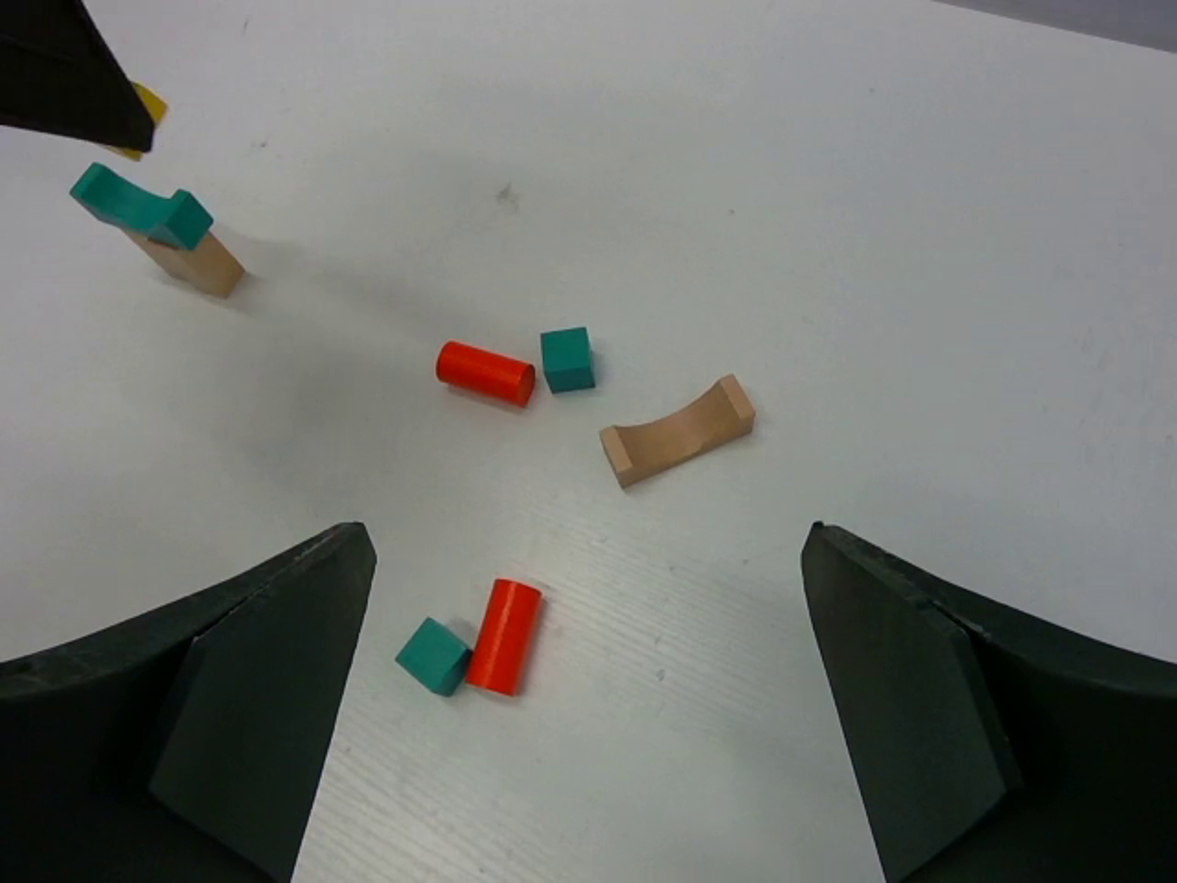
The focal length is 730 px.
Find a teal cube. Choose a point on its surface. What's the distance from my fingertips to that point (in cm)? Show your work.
Where the fingertips would meet: at (582, 540), depth ≈ 14.9 cm
Teal cube: at (434, 653), depth ≈ 32.8 cm
Ahead = object depth − fingertip depth = 32.8 − 14.9 = 17.9 cm
Right of the fingertips ≈ -6.7 cm
Down from the fingertips ≈ 7.7 cm
Total distance = √(ahead² + right² + down²) = √(17.9² + (-6.7)² + 7.7²) = 20.6 cm
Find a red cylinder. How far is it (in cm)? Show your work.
Pixel: (475, 368)
Edges: (437, 357), (532, 387)
Apparent size = √((532 − 437)² + (387 − 357)²) = 100 px
True size ≈ 5.4 cm
Distance from the camera = focal length × true size ÷ apparent size = 730 × 5.4 ÷ 100 = 39.4 cm
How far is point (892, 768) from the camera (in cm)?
10.4
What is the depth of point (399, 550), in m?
0.375
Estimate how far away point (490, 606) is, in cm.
33.8
